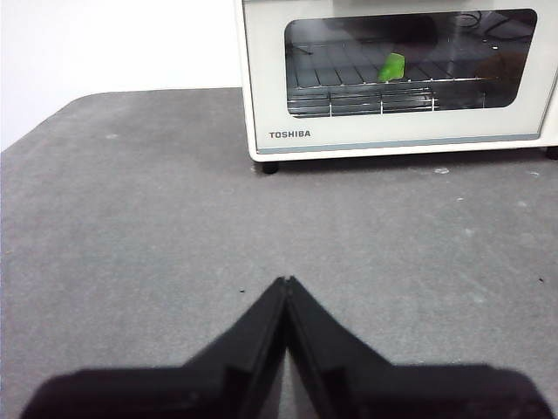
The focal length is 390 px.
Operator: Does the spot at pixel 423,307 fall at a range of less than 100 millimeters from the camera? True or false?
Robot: false
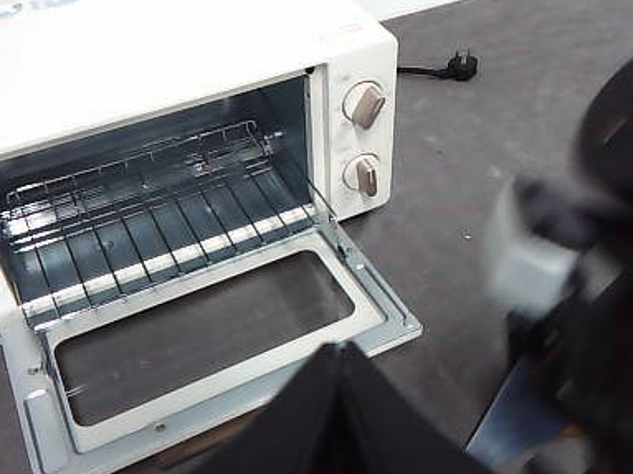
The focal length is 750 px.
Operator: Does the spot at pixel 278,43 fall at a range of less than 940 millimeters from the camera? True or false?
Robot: true
